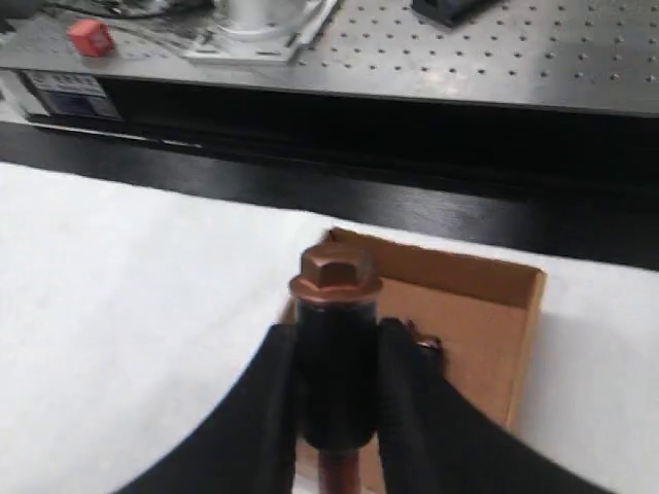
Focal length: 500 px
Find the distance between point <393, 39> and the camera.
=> 53.3 cm
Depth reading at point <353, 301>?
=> 10.5 cm
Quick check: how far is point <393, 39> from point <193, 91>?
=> 22.1 cm
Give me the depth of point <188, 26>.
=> 64.6 cm
